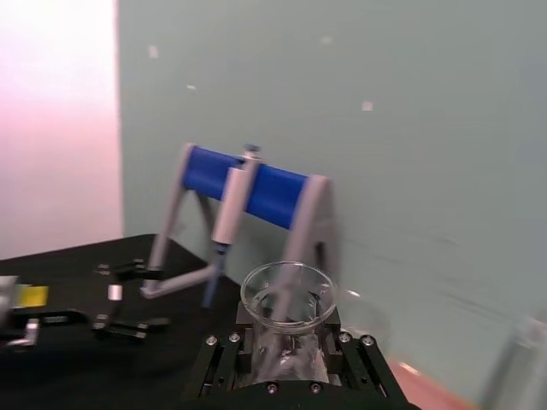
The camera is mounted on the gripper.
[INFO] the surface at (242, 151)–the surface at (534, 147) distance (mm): 431
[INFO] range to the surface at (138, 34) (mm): 848
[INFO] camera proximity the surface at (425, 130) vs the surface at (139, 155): surface at (425, 130)
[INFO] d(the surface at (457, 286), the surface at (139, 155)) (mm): 834
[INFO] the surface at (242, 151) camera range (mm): 619
